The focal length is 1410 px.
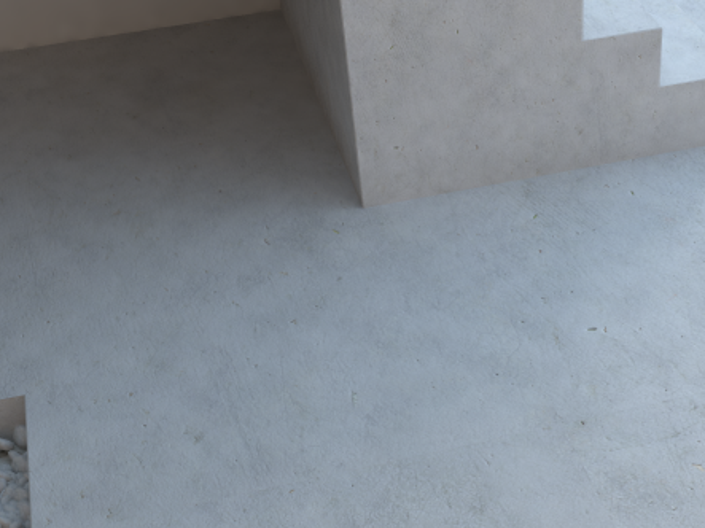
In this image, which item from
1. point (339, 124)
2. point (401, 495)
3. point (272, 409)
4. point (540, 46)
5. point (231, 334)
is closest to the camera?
point (401, 495)

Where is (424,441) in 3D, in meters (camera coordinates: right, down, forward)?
(0.13, 0.33, 2.62)

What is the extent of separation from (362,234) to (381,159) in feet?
0.59

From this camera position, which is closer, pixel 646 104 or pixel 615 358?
pixel 615 358

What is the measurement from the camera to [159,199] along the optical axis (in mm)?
3416

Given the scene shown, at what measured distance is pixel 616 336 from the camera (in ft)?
9.25

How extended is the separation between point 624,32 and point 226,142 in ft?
3.43

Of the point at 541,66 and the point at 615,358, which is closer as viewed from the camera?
the point at 615,358

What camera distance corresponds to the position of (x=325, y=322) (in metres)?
2.96

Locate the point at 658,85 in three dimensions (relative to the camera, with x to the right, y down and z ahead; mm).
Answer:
(716, -420, 3284)

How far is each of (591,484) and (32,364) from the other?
118cm

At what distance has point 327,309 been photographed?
2992 millimetres

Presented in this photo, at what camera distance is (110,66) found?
402cm

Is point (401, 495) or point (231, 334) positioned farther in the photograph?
point (231, 334)

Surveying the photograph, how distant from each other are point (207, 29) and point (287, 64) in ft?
1.13

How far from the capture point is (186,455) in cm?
265

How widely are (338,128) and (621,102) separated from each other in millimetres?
686

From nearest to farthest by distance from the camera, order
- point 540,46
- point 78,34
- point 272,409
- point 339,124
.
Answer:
point 272,409 < point 540,46 < point 339,124 < point 78,34

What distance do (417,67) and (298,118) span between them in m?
0.62

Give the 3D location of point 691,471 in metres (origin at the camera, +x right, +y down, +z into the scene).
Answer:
(0.61, 0.37, 2.48)

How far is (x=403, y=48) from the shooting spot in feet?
10.2

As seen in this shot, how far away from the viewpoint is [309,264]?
3.14 metres

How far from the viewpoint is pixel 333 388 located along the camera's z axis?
2772 millimetres
